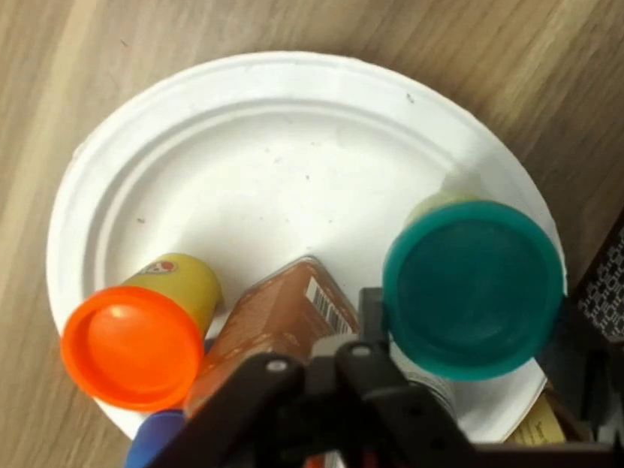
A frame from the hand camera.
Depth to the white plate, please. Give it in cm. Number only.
22.7
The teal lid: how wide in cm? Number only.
5.0
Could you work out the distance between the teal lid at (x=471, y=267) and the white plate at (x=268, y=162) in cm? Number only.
10.8
